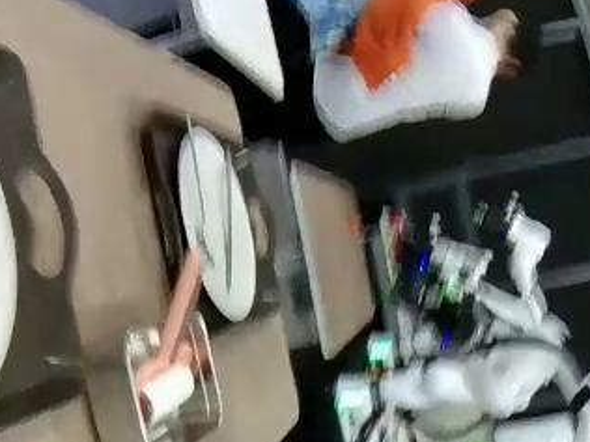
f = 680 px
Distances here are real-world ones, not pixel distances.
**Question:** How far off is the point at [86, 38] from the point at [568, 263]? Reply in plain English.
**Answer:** I'd say 366 centimeters.

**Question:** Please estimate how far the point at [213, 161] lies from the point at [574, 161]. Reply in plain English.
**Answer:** Close to 331 centimeters.

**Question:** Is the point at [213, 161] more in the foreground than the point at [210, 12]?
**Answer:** Yes

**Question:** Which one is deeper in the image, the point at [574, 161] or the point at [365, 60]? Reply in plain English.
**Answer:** The point at [574, 161] sits farther back.

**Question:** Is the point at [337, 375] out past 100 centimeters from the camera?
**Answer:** Yes

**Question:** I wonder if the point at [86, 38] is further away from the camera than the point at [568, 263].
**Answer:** No

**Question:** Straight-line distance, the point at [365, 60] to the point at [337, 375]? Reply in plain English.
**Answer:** Estimated: 96 centimeters.

